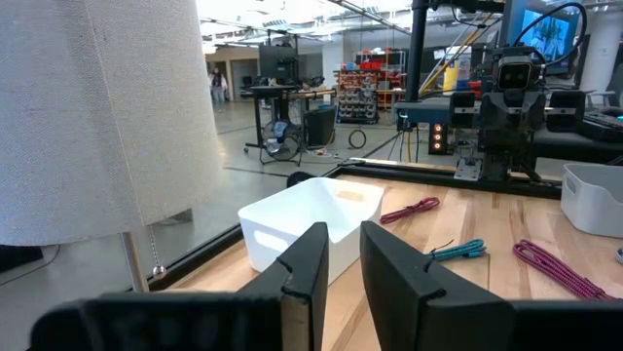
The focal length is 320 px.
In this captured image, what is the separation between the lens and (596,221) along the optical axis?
422 mm

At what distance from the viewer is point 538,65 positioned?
45.6cm

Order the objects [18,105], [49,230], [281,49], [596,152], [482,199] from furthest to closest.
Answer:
[281,49]
[596,152]
[482,199]
[49,230]
[18,105]

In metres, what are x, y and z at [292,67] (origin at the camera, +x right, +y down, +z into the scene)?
(-0.237, -1.214, 3.446)

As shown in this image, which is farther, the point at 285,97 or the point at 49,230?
the point at 285,97

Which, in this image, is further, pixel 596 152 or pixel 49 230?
pixel 596 152

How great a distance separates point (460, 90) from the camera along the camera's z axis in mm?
604

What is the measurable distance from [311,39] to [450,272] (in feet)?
15.772

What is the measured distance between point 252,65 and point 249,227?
4.541 metres

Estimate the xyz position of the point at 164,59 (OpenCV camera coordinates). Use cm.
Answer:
(-8.8, -7.0, 18.4)

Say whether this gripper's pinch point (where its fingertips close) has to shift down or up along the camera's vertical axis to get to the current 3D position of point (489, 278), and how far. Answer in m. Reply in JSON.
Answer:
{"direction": "down", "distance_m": 0.087}

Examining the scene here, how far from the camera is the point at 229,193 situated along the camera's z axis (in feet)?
8.469

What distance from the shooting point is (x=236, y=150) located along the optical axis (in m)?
3.737

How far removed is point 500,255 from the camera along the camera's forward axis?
367mm

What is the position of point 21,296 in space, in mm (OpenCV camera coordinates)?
(-1451, 585, 1551)

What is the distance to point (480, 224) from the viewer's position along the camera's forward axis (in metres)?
0.436

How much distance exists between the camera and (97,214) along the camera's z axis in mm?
178

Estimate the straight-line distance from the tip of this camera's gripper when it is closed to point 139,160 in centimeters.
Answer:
13.6

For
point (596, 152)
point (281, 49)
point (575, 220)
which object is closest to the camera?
point (575, 220)

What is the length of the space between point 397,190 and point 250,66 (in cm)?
439.9

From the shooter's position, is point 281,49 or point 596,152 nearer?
point 596,152

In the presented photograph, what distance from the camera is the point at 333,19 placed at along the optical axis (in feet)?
14.136

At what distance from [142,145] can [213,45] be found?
4927mm

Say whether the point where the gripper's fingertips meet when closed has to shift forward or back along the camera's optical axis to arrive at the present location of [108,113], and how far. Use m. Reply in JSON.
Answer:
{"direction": "forward", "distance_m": 0.058}

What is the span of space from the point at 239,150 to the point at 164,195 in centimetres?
363.3

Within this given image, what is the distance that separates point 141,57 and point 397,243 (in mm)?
167

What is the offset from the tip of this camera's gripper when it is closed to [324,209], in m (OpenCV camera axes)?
(0.007, 0.031, 0.418)
